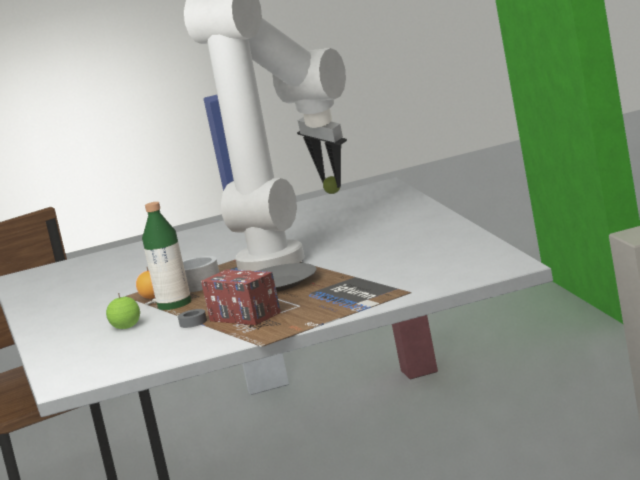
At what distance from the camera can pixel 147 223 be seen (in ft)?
12.502

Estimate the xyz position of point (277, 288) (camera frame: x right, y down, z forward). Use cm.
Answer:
(-8.4, 9.6, 378.8)

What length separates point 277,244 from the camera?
3968 millimetres

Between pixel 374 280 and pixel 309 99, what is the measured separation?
0.517 metres

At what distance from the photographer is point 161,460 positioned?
4866 millimetres

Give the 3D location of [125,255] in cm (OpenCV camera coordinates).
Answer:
(-44.3, 3.5, 436.4)

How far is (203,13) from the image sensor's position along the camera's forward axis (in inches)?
151.84

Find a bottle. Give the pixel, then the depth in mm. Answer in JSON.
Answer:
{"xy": [164, 260], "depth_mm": 3806}

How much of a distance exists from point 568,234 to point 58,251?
1.859 metres

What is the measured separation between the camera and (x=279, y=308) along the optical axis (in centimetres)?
365.0

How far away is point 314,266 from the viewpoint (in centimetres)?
386.1

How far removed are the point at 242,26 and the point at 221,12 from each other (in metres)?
0.052

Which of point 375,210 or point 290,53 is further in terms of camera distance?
point 375,210

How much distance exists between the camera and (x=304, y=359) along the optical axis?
20.280 feet

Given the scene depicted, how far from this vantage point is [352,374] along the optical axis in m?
5.938

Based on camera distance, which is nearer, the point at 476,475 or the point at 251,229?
the point at 251,229

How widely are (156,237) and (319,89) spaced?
0.509 meters

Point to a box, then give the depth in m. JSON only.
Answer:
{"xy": [241, 297], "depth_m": 3.608}

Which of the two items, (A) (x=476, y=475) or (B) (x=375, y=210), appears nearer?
(B) (x=375, y=210)
